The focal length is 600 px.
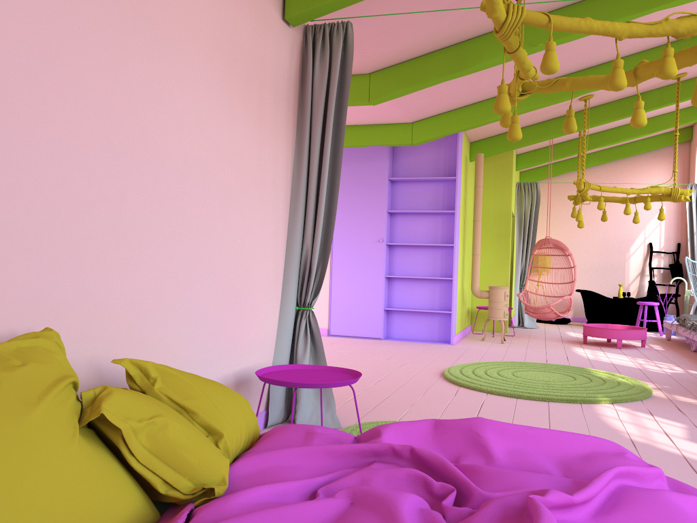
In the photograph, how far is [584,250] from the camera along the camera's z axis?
1299 centimetres

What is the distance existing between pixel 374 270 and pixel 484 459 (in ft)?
21.7

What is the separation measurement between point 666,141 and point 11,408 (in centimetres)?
1344

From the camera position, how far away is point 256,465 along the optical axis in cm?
197

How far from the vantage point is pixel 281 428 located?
2442 mm

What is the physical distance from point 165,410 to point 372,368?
14.8 ft

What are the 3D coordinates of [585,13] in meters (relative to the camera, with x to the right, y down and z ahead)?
(2.06, -2.23, 5.27)

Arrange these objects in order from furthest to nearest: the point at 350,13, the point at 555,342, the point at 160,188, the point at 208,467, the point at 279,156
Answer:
the point at 555,342
the point at 350,13
the point at 279,156
the point at 160,188
the point at 208,467

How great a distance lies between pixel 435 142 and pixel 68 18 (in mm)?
6981

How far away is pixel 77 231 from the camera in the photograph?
228cm

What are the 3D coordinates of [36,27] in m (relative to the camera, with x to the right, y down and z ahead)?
(-1.07, -0.83, 2.07)

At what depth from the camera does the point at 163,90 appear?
2.76 m

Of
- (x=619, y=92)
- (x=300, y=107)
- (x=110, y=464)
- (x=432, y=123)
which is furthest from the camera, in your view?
(x=619, y=92)

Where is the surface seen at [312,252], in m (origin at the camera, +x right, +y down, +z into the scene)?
(-0.25, -0.11, 4.17)

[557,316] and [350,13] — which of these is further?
[557,316]

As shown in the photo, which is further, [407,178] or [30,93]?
[407,178]

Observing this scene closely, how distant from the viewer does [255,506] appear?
166cm

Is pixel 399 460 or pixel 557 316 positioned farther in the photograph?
pixel 557 316

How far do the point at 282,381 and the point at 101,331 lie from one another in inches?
39.2

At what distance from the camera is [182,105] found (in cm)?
291

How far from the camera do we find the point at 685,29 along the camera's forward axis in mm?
3297

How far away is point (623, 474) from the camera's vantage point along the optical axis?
1.94 m

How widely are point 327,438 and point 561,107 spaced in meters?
7.66
